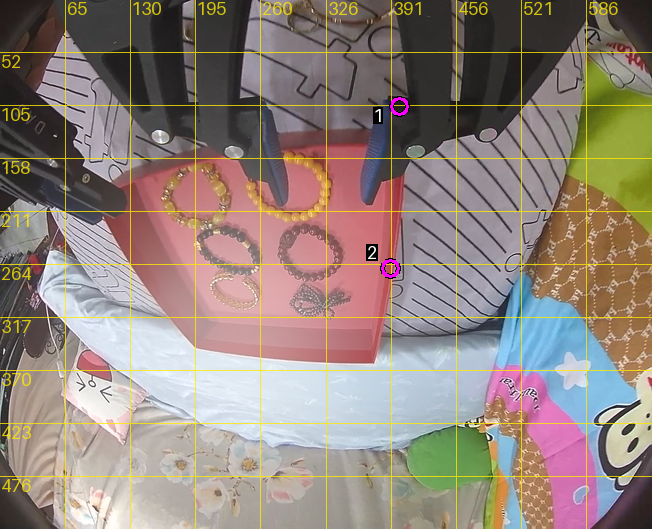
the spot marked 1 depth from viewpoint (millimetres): 63
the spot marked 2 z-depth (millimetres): 168
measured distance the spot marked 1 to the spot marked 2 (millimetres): 119
